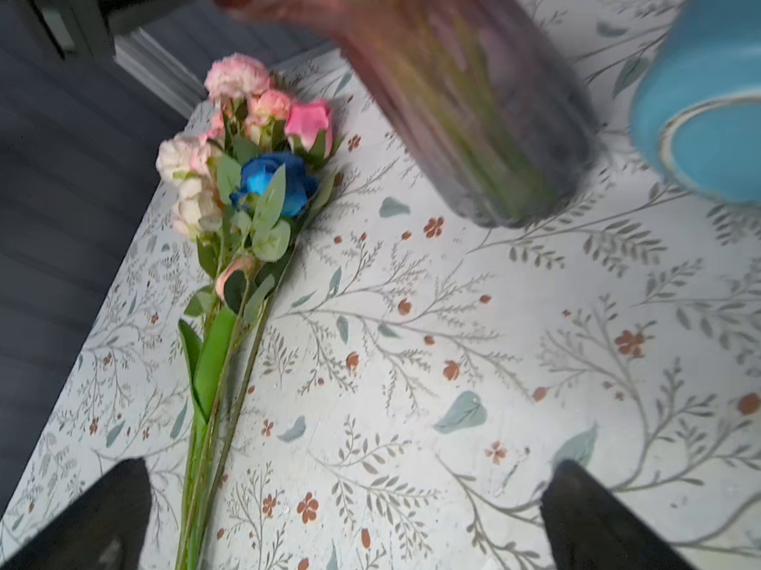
> distance from fingertips to the pale rose at pixel 236,78?
16.3 inches
> Is it the dark blue rose at pixel 257,171 or the vase at pixel 479,94 that's closer to the gripper fingers?
the vase
